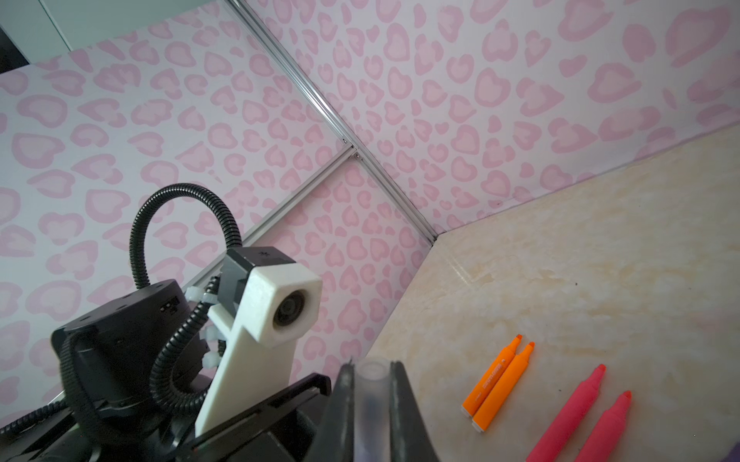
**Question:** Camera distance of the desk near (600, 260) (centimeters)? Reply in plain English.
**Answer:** Seen from the camera, the desk near (600, 260) lies at a depth of 35.4 cm.

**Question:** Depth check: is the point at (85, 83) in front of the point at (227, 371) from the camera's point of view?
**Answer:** no

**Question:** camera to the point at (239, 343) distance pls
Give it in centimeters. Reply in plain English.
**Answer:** The range from the camera to the point at (239, 343) is 12.1 cm.

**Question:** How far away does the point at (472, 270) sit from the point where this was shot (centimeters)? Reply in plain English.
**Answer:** In this image, the depth of the point at (472, 270) is roughly 56.4 cm.

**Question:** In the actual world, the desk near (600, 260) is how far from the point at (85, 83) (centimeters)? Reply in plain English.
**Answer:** The distance of the desk near (600, 260) from the point at (85, 83) is about 103.2 cm.

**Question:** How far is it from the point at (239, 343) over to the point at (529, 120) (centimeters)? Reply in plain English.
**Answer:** The segment joining the point at (239, 343) and the point at (529, 120) has a length of 62.6 cm.

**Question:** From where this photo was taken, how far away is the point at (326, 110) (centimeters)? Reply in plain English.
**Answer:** Looking through the camera, the point at (326, 110) is about 82.1 cm away.

